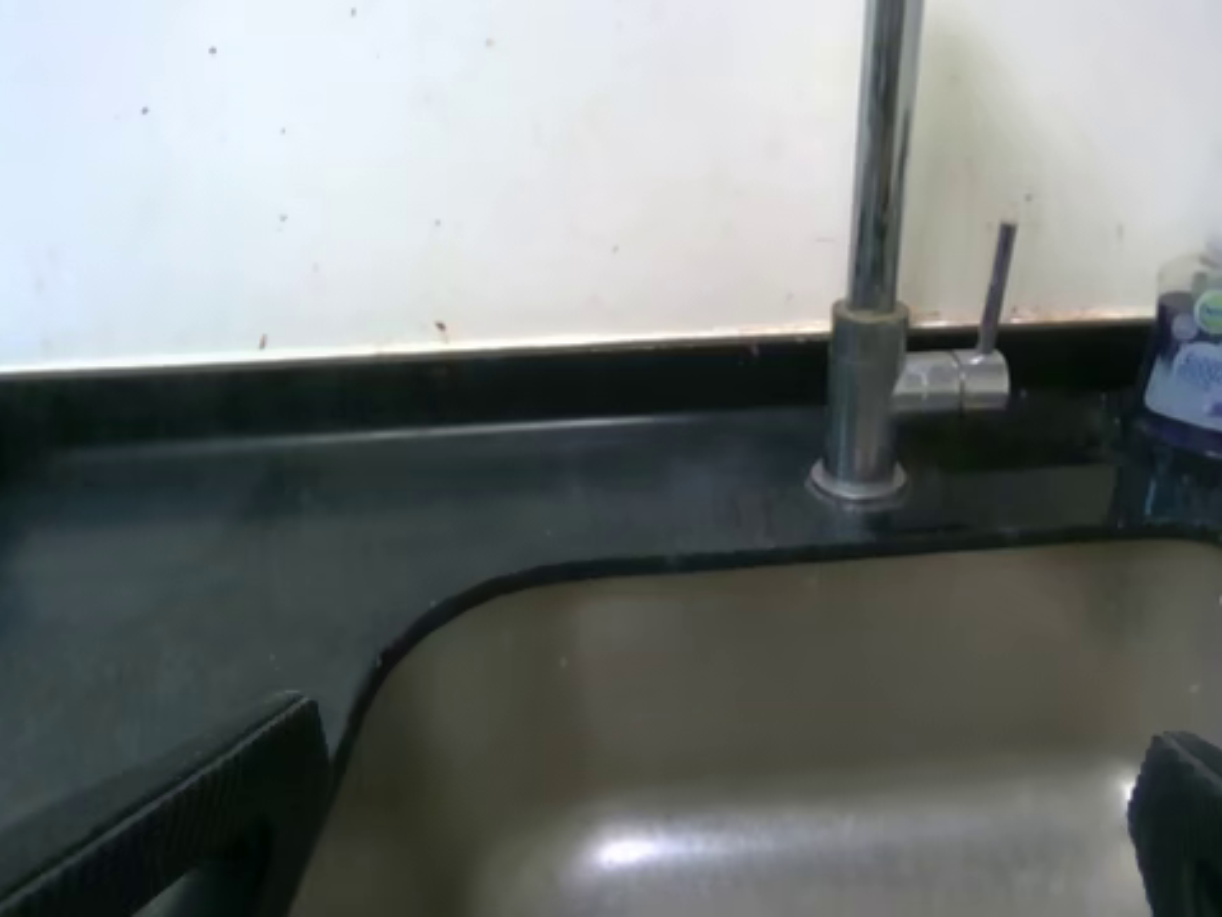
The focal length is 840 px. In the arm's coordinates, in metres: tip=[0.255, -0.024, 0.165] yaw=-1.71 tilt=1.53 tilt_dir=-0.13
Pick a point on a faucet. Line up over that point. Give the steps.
Faucet: at (889, 383)
Spot straight below the gripper: below the image
Gap right in the image ≈ 0.067 m
Gap up in the image ≈ 0.310 m
Image right, in the arm's axes = (cos(yaw), sin(yaw)) = (cos(-1.71), sin(-1.71)) = (-0.139, -0.990)
Image up, in the arm's axes = (-sin(yaw), cos(yaw)) = (0.990, -0.139)
Move = gap right × image right + gap up × image up = 0.067 × (-0.139, -0.990) + 0.310 × (0.990, -0.139) = (0.298, -0.109) m
Target = tip + move = (0.255, -0.024) + (0.298, -0.109) = (0.553, -0.133) m
Distance to move = √(0.298² + (-0.109)²) = 0.317 m
Lined up already (within 0.02 m)? 0.317 ≥ 0.02, so no
